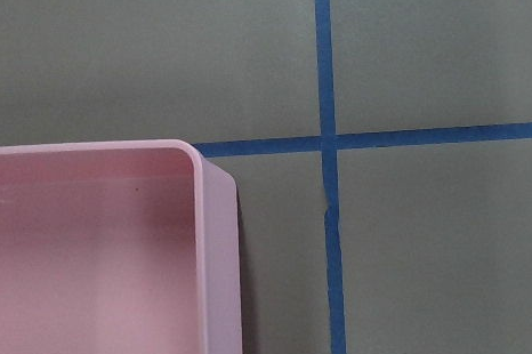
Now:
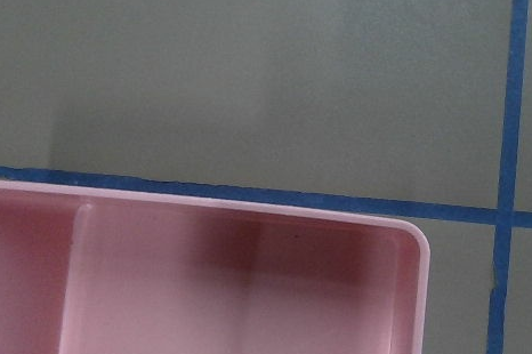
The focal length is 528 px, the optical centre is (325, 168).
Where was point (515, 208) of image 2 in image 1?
[337, 132]
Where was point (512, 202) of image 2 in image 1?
[333, 127]
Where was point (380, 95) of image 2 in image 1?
[200, 44]
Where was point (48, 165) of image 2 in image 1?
out of view
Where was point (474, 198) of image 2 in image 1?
[298, 128]
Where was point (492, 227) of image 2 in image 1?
[318, 154]
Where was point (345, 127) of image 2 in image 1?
[170, 79]
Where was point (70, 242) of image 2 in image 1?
out of view
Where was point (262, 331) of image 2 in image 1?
[114, 284]
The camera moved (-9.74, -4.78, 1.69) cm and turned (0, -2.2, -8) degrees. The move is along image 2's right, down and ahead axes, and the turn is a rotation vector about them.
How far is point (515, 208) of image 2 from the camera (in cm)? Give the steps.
Same point in image 1: (337, 132)
Lens distortion: small
Without the rotation = (337, 132) rotated by (0, 2.2, 8) degrees = (362, 135)
Shift in x = 362 − 515 = -153 px
Pixels from centre = 362 − 325 = 37 px
Depth = (focal length × move right − pixels from centre × move ahead) / shift = (528 × (-9.74) − 37 × 1.69) / (-153) = (-5142.72 − 62.53) / (-153) = -5205.25 / (-153) = 34.0 cm
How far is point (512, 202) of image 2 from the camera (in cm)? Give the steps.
Same point in image 1: (333, 127)
Lens distortion: small
Without the rotation = (333, 127) rotated by (0, 2.2, 8) degrees = (359, 130)
Shift in x = 359 − 512 = -153 px
Pixels from centre = 359 − 325 = 34 px
Depth = (focal length × move right − pixels from centre × move ahead) / shift = (528 × (-9.74) − 34 × 1.69) / (-153) = (-5142.72 − 57.46) / (-153) = -5200.18 / (-153) = 34.0 cm
